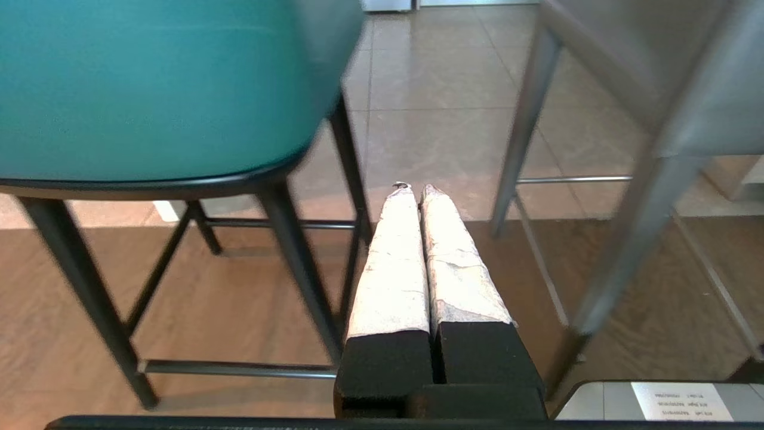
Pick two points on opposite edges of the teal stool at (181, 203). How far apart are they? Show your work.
Actual size ≈ 52.2 cm
Edge pixels: (21, 203), (366, 203)
Size in pixels = 366 - 21 = 345 px
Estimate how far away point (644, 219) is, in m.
0.411
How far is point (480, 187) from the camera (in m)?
1.143
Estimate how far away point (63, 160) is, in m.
0.289
